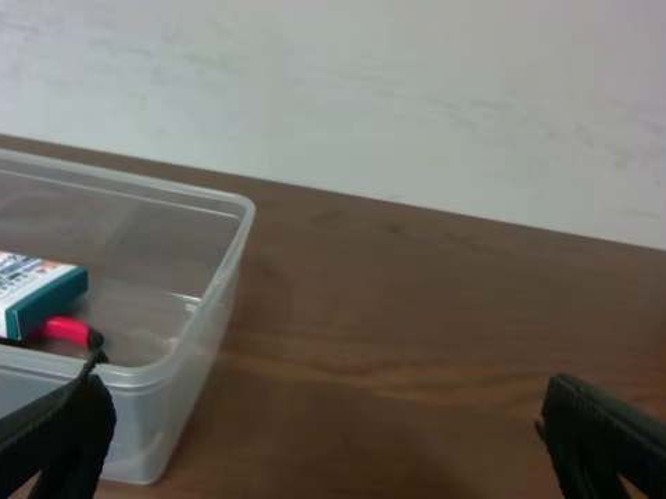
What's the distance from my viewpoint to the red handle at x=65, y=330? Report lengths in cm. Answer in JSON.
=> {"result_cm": 30.4}
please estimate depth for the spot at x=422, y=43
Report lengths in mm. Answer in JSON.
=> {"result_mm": 522}
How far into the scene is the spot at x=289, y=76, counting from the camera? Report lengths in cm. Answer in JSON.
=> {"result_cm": 54.6}
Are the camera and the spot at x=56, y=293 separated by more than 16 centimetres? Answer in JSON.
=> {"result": true}
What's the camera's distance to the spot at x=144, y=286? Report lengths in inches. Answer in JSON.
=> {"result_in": 14.9}
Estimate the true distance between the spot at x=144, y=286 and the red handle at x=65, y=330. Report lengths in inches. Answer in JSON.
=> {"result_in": 3.2}
